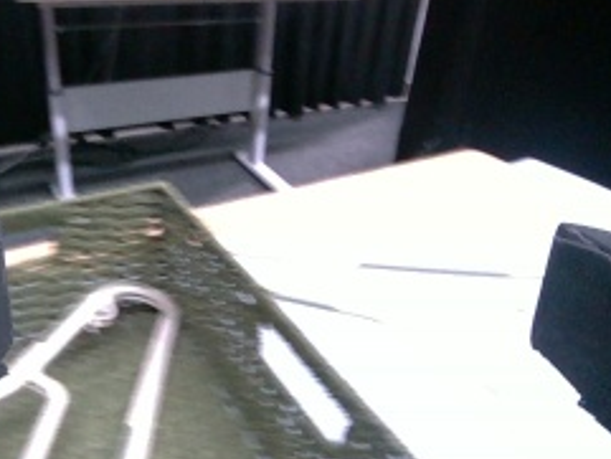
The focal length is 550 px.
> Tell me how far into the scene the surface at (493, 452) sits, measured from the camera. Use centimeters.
Its depth is about 38.9 cm.
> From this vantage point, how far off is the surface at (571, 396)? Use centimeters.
It's about 44.7 cm away.
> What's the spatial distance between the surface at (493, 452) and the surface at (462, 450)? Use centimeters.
About 2.0 cm.
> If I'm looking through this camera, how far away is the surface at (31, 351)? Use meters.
Depth: 0.394 m.
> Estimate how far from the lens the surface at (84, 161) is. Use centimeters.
Its depth is about 209.0 cm.
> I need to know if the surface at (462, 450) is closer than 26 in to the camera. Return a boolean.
true
